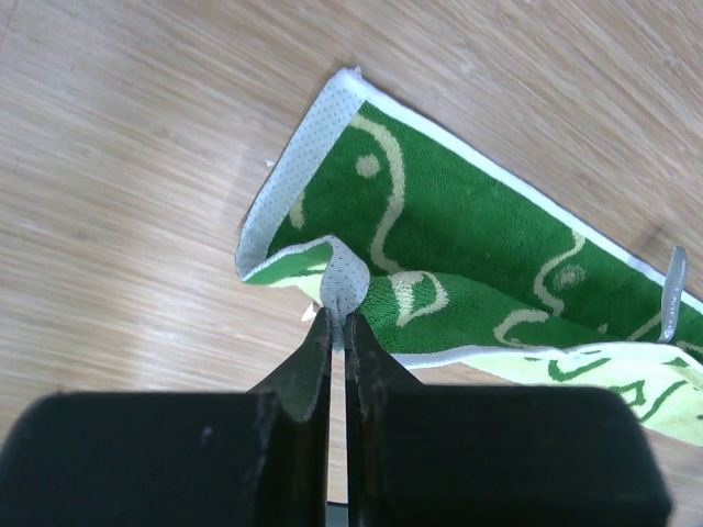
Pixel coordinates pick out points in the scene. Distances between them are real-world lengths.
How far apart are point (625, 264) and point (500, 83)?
15.4 centimetres

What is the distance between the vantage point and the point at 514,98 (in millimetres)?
196

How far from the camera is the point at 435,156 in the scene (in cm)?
20.7

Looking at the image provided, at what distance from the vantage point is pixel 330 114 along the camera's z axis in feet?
0.614

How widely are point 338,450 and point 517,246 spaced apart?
200 mm

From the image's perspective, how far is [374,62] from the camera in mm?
178

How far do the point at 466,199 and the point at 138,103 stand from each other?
0.517 ft

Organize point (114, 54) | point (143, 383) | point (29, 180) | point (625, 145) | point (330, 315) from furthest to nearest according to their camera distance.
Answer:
point (143, 383) > point (625, 145) > point (29, 180) > point (114, 54) > point (330, 315)

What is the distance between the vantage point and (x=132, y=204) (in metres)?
0.203

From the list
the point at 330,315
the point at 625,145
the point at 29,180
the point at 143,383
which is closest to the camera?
the point at 330,315

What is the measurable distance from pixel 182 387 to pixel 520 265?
0.759 feet

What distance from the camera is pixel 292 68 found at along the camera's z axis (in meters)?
0.176

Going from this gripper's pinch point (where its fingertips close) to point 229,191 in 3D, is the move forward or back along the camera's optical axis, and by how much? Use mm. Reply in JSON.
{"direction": "forward", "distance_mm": 56}

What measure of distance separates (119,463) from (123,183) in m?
0.194

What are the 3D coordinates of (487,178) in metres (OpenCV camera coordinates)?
(0.068, -0.044, 0.218)

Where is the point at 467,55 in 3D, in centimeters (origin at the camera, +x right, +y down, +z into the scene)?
(4.9, -8.9, 18.2)

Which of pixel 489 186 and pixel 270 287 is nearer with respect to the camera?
pixel 489 186

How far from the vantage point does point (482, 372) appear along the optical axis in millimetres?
326

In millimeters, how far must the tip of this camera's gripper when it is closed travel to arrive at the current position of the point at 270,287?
105

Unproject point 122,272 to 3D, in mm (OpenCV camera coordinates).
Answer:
(-121, 4, 225)

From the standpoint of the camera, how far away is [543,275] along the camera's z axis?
0.266 m

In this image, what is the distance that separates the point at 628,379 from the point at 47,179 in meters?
0.415

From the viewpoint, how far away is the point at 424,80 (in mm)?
186

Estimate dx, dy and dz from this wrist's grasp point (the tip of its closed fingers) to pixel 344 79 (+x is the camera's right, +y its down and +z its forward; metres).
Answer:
(0.000, -0.095, 0.028)

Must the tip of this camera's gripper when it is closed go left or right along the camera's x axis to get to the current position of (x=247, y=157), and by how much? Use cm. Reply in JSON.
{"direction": "left", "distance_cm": 4.4}

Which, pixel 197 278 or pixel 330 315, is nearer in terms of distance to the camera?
pixel 330 315
